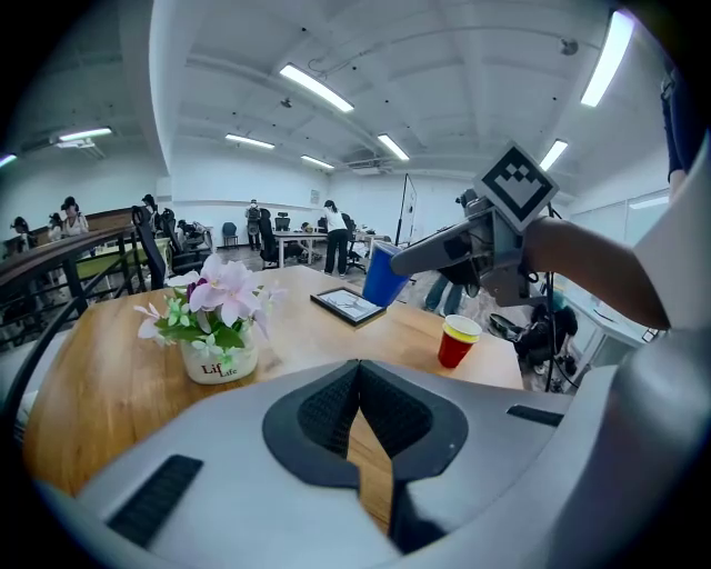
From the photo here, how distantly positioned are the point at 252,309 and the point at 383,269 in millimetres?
170

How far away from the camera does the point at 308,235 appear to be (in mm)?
2955

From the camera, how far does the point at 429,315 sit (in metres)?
0.529

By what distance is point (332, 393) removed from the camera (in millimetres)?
74

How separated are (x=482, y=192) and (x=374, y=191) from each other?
6213 millimetres

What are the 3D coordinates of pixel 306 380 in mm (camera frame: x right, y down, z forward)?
(-25, 50, 75)

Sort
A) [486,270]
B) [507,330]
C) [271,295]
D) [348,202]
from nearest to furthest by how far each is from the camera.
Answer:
[486,270] < [271,295] < [507,330] < [348,202]

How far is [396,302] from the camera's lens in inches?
23.60

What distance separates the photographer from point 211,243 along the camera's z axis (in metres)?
3.845

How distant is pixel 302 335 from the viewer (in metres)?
0.363

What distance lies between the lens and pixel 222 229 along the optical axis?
4.024 m

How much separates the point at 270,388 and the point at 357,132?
508.9cm

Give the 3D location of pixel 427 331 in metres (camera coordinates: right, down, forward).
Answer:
(0.198, 0.142, 0.435)

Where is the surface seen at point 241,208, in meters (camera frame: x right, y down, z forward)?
(-3.452, -2.193, 4.278)

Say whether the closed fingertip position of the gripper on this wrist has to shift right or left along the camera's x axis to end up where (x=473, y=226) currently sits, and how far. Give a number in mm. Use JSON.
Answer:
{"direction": "right", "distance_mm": 103}

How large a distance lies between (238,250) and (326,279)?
506.0 cm

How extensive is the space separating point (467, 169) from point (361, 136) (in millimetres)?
2953

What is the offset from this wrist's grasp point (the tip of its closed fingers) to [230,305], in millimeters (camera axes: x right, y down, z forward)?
(-157, -24, 62)

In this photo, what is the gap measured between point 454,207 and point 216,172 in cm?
671.9

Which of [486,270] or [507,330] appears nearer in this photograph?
[486,270]

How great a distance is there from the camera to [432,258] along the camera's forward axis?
0.518 feet

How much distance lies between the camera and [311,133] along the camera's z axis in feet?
12.169

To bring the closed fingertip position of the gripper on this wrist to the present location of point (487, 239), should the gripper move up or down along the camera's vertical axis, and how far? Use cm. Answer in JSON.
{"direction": "up", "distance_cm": 9.3}

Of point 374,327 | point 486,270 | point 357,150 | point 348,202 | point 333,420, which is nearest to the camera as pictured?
point 333,420

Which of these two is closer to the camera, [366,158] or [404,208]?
[404,208]

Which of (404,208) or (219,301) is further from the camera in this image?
(404,208)

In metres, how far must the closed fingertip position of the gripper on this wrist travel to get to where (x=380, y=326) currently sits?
0.343
